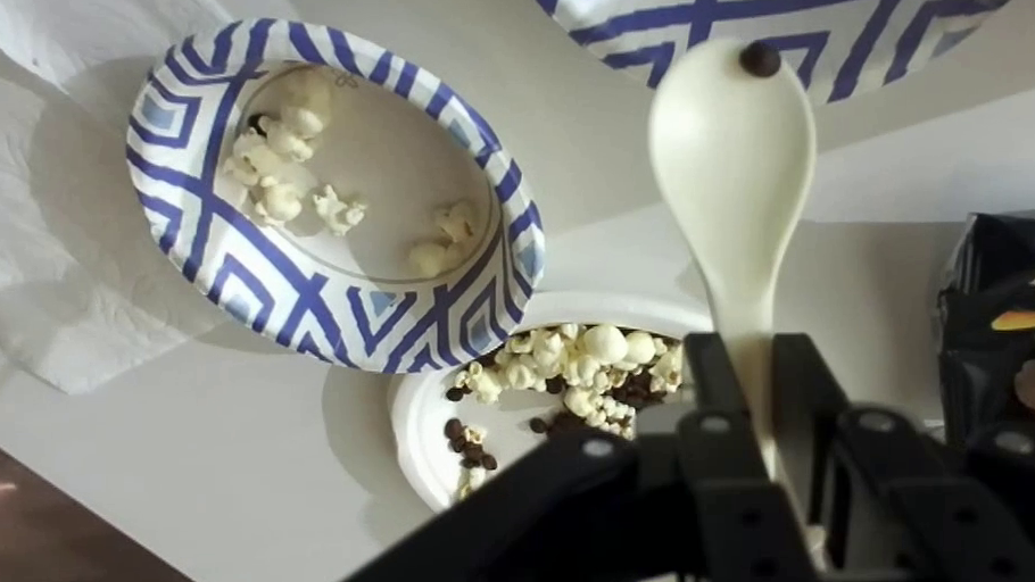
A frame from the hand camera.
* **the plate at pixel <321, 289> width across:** 0.15m.
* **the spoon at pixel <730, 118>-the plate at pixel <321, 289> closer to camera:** The spoon.
